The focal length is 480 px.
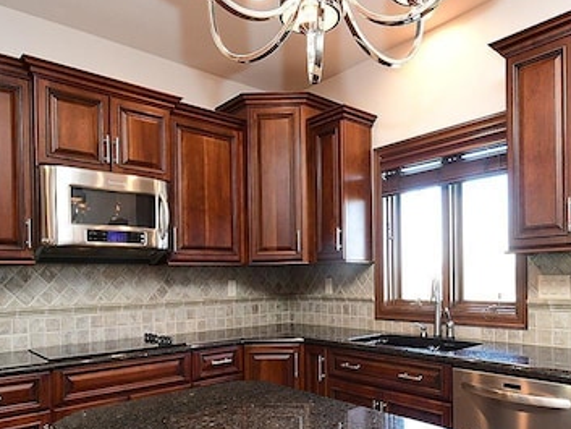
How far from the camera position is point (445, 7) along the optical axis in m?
3.01

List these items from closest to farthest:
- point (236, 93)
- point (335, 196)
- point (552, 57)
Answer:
point (552, 57) < point (335, 196) < point (236, 93)

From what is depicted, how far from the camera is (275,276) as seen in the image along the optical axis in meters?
4.21

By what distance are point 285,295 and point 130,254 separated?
153 centimetres

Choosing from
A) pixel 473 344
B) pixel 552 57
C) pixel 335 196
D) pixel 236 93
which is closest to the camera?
pixel 552 57

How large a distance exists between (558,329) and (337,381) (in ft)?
4.44

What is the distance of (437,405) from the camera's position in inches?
92.1

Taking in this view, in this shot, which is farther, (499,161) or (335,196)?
(335,196)

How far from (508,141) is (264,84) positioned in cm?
242

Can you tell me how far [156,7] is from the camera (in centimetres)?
312

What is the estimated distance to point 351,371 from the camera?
2.87m

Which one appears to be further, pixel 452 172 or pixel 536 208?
pixel 452 172

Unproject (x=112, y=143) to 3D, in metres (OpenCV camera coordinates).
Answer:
(-1.01, -0.40, 3.05)

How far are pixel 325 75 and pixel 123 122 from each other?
1.78 metres

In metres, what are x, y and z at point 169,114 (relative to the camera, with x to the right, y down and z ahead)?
(-0.74, -0.64, 3.34)

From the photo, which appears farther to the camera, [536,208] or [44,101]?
[44,101]

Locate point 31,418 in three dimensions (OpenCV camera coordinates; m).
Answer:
(-1.23, 1.01, 2.37)

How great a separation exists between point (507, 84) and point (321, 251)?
5.45ft

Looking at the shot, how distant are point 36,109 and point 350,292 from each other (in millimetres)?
2366

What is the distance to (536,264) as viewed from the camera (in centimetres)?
258

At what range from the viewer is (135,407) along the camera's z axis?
1495 mm

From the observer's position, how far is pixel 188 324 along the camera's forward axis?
3.66m

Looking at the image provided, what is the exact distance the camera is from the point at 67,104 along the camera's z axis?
9.57 ft
